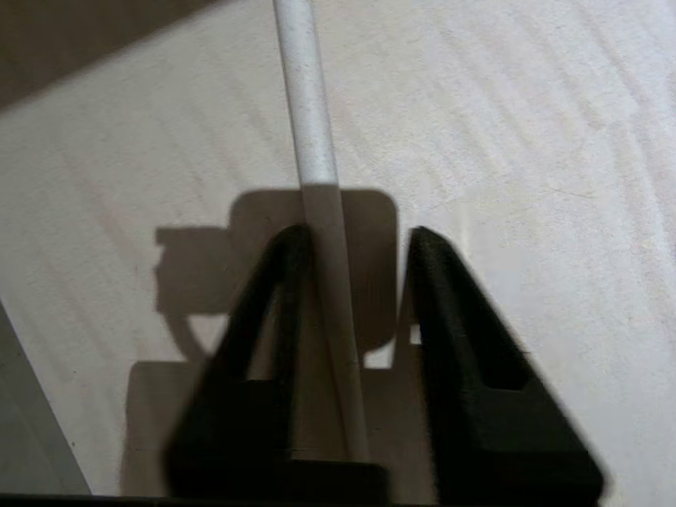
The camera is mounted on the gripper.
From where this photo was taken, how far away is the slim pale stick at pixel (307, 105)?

13.6 cm.

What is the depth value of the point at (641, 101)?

13.6 cm.

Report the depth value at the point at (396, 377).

14.5 cm.

